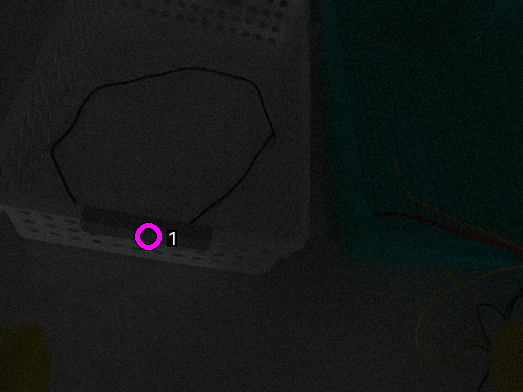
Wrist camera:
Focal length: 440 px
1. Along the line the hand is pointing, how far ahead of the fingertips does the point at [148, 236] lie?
Approximately 163 millimeters.
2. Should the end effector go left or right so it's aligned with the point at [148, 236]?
Left.
